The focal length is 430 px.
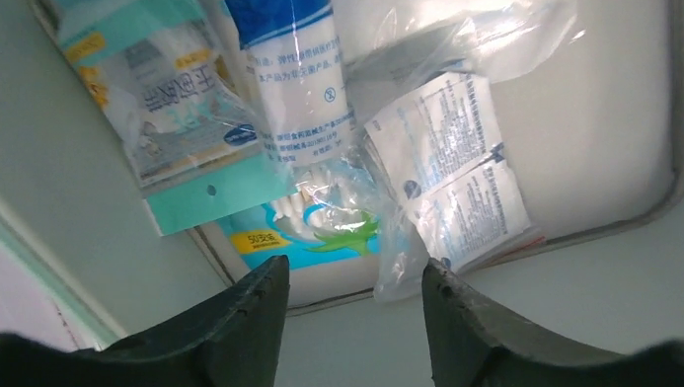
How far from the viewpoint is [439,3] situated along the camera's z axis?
14.8 centimetres

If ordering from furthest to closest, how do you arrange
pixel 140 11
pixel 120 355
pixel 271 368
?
1. pixel 140 11
2. pixel 271 368
3. pixel 120 355

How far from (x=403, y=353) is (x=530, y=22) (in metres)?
0.150

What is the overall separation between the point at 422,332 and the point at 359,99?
0.376ft

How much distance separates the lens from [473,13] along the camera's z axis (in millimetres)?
150

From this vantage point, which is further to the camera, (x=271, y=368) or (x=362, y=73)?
(x=362, y=73)

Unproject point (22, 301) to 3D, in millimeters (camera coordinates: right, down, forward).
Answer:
(-239, 81, 321)

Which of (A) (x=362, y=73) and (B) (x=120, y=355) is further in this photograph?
(A) (x=362, y=73)

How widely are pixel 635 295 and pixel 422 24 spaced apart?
13.9 cm

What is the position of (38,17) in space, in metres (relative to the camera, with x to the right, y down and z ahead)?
(-0.120, -0.070, 0.175)

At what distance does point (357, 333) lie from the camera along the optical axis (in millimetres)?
216

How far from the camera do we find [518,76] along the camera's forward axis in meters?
0.177

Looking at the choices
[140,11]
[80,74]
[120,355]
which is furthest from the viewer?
[80,74]

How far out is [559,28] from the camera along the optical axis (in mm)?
165

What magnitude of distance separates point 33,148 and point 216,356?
0.131 metres

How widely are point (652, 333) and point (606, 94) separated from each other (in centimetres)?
9.9

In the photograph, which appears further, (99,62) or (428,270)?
(99,62)

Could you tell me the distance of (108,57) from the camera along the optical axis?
165 millimetres

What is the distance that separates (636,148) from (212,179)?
0.188m

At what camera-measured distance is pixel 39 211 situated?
0.152 metres

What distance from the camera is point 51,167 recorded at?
16.0 cm

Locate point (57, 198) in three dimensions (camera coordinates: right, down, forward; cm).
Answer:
(-10.5, 0.2, 15.9)

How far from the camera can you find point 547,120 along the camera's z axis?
0.186 meters
